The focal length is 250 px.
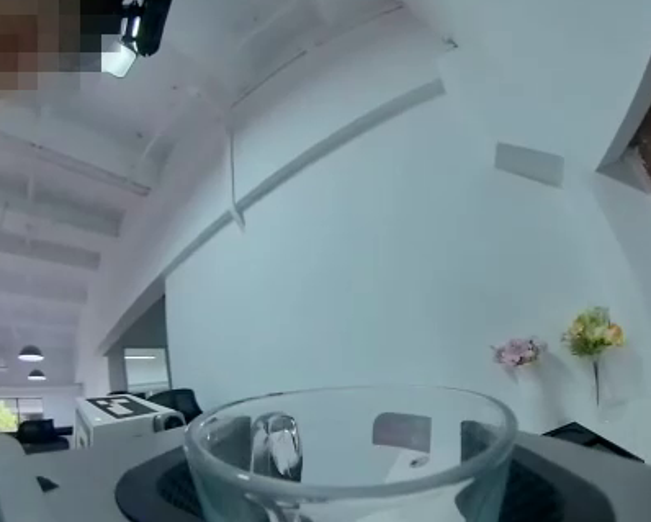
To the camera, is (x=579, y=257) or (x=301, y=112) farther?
(x=301, y=112)

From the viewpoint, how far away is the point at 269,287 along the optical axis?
3.884ft

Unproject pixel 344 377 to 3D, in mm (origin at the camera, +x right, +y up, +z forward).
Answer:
(65, -435, 860)

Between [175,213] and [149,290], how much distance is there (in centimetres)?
75.4

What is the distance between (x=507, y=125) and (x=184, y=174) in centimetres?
229.1

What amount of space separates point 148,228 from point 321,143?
2.08m

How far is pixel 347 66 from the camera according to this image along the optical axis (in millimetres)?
1245

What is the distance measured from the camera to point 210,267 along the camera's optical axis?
1514 millimetres

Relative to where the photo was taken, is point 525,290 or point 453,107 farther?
point 453,107

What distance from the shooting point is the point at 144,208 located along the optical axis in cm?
249.3

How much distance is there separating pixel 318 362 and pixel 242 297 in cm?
57.0

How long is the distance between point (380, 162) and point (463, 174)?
0.35m

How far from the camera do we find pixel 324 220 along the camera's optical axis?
1.10 metres

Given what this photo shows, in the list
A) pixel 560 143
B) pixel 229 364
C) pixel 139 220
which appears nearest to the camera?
pixel 560 143

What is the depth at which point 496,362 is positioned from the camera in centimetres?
59.9

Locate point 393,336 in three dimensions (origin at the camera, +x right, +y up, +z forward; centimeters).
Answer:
(23.4, -25.9, 80.4)

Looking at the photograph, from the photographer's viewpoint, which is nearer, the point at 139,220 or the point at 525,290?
the point at 525,290

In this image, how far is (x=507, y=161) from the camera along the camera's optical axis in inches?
26.52

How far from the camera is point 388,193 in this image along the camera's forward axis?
96.2 centimetres

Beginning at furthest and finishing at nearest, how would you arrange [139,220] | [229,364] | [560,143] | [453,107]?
[139,220]
[229,364]
[453,107]
[560,143]

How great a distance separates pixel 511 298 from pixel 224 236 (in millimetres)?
1495

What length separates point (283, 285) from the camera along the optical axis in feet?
3.72

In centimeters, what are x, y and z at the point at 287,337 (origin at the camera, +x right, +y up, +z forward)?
(-17.4, -33.5, 105.2)
